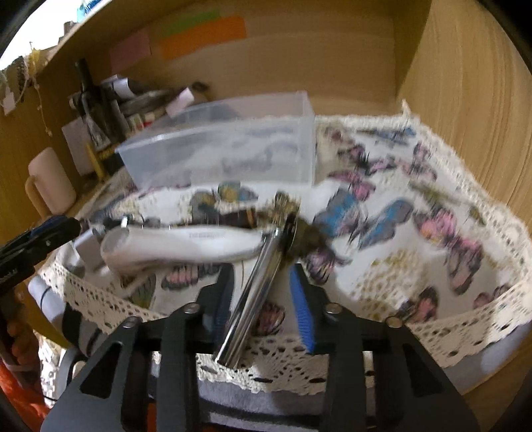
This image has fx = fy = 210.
I'd like to know the width of the silver metal cylinder at pixel (255,291). [m] Answer: My estimate is 0.015 m.
Given the dark wine bottle at pixel (106,134) and the silver metal cylinder at pixel (255,291), return the one closer to the camera. Answer: The closer one is the silver metal cylinder.
